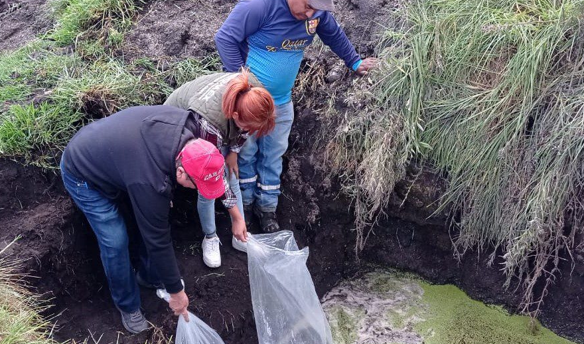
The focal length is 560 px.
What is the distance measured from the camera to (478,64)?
10.9ft

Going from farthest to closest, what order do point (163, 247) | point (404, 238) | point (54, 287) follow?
point (404, 238) → point (54, 287) → point (163, 247)

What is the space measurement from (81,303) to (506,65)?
9.30 feet

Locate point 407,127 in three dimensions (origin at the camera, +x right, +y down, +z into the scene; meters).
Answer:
(0.71, -0.28, 3.43)

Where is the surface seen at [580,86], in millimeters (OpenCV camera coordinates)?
(1616, -482, 3095)

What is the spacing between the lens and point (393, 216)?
3671mm

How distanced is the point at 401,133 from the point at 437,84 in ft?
1.27

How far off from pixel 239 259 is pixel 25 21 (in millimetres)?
2731

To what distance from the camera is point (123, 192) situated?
287 centimetres

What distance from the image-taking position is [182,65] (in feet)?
12.6

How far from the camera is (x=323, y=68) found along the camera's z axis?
3858mm

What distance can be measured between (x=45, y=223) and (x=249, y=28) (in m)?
1.58

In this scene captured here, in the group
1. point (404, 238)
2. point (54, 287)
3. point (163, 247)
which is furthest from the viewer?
point (404, 238)

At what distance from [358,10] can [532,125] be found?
1480 millimetres

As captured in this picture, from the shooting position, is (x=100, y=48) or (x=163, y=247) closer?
(x=163, y=247)

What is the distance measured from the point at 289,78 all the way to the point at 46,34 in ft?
6.85

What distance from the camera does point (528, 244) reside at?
310 cm

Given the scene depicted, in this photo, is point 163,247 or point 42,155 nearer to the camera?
point 163,247

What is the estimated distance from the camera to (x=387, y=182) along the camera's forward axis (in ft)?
11.3

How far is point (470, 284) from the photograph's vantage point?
360 centimetres

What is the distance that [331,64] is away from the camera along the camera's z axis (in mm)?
3876

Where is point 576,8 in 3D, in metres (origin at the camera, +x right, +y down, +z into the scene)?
(1.60, -0.92, 3.10)
